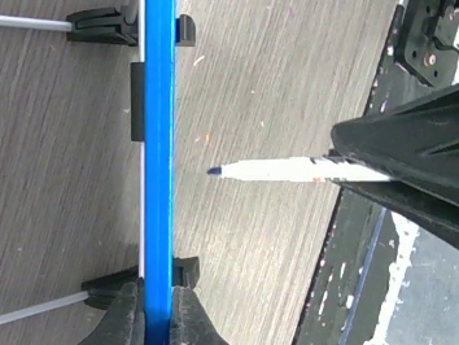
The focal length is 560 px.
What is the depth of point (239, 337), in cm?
41.6
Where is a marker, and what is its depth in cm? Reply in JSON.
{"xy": [298, 167], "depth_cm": 23.6}
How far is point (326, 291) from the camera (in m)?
0.47
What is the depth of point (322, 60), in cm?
41.5
